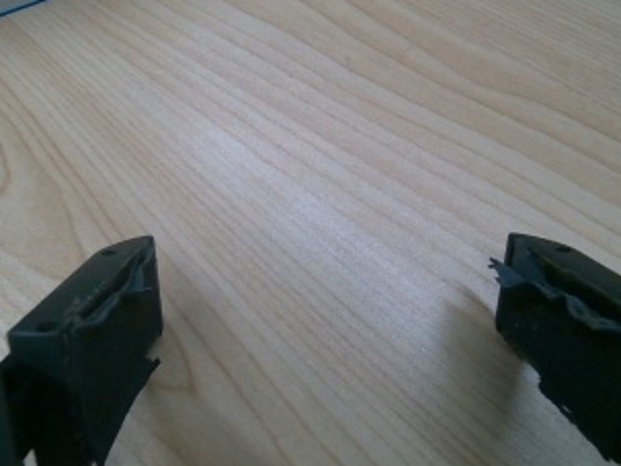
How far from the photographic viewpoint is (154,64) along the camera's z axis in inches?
5.56

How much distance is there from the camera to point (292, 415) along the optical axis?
3.66 inches

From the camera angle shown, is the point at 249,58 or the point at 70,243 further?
the point at 249,58

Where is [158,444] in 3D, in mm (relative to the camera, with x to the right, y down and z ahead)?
(-31, 43, 89)

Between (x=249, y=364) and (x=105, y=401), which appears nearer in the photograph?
(x=105, y=401)

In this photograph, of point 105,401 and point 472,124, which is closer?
point 105,401

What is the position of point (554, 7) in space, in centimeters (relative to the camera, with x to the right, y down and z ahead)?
(8.8, -8.2, 16.3)

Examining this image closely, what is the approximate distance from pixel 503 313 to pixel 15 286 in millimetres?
111

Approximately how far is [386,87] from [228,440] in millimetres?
108

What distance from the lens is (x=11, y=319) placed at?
3.91 inches

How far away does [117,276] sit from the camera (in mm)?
71

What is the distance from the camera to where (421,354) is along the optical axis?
10.0cm

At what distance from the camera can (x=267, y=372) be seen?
0.318 ft

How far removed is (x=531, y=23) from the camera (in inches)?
6.20

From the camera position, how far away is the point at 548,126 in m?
0.135

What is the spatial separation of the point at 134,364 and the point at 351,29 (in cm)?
12.9

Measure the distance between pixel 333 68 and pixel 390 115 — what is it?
0.026 meters

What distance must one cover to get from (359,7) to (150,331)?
132mm

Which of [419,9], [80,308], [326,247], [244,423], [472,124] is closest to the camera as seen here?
[80,308]

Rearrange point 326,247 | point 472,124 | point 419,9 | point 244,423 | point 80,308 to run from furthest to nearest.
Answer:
1. point 419,9
2. point 472,124
3. point 326,247
4. point 244,423
5. point 80,308

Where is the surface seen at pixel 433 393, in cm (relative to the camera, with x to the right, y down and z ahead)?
(2.6, 3.4, 9.7)

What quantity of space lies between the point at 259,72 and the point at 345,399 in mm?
101

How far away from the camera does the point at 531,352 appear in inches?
3.11
